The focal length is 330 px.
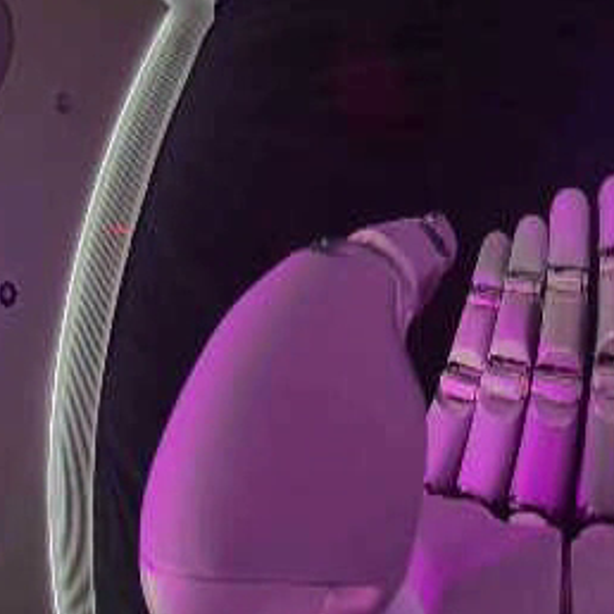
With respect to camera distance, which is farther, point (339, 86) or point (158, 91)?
point (158, 91)

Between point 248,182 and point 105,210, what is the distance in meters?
0.77

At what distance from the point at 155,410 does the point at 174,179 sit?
2.207ft

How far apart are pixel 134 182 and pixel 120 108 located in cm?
27.6

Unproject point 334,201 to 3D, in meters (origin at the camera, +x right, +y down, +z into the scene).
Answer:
(0.058, -0.192, 0.730)

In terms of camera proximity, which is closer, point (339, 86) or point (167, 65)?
point (339, 86)

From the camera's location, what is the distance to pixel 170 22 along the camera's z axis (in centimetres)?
133.3

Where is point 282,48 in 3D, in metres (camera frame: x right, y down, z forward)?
(-0.119, -0.700, 1.004)

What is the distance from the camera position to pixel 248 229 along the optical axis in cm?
88.0

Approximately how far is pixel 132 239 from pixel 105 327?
0.31 m

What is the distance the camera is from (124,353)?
116.9cm

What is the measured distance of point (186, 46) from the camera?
1403mm

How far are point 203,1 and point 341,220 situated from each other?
1458 millimetres

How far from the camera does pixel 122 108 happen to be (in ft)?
4.16

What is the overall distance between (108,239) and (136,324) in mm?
368

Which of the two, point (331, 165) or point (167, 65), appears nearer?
point (331, 165)

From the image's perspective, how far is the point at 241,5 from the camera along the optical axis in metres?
1.30

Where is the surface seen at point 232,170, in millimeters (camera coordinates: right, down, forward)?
(-241, -333, 986)

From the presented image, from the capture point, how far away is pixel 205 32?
57.30 inches

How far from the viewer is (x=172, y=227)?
113.0cm

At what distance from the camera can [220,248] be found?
36.89 inches
